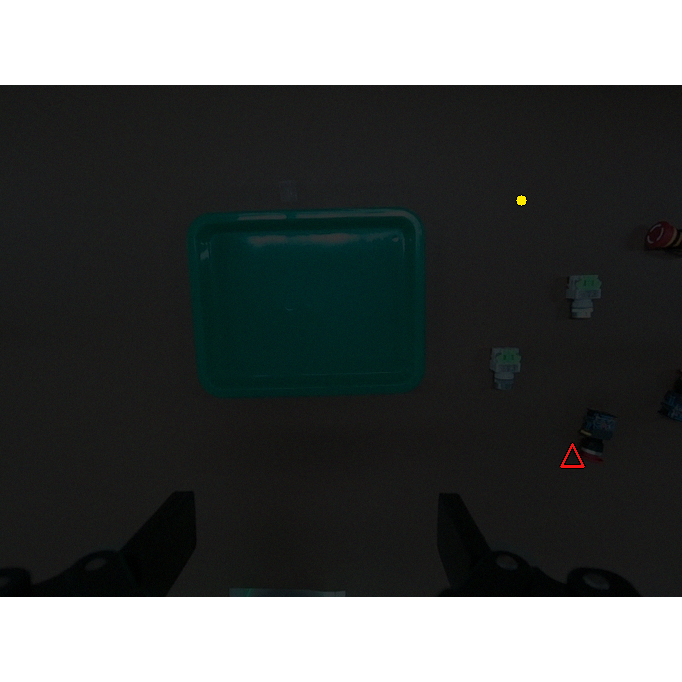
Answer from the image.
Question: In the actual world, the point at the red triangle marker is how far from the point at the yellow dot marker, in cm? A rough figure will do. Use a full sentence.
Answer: Going straight from the point at the red triangle marker to the point at the yellow dot marker covers 41cm.

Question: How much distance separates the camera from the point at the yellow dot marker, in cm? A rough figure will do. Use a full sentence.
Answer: Measured from the camera, the point at the yellow dot marker is 59cm away.

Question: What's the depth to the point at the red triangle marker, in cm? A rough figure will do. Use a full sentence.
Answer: From where the picture was taken, the point at the red triangle marker is about 67cm away.

